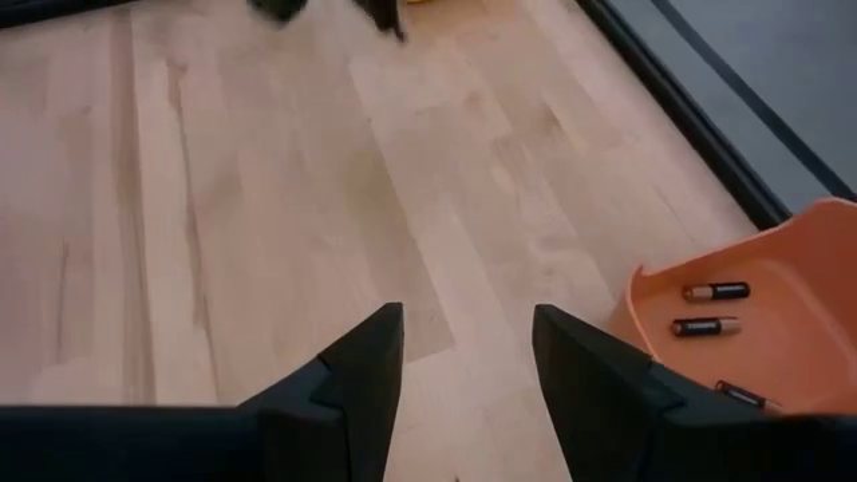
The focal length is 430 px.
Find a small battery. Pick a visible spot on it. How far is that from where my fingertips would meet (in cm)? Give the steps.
Where the fingertips would meet: pixel (473, 318), depth ≈ 10.9 cm
Small battery: pixel (715, 292), depth ≈ 34.9 cm
Forward = object depth - fingertip depth = 34.9 - 10.9 = 24.0 cm
Right of the fingertips ≈ 22.1 cm
Down from the fingertips ≈ 2.0 cm
Total distance = √(forward² + right² + down²) = √(24.0² + 22.1² + 2.0²) = 32.7 cm
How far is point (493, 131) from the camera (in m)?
0.45
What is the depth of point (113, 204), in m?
0.41
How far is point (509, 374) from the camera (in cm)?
33.8
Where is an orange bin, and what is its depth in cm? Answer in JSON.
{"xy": [790, 355], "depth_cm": 33.6}
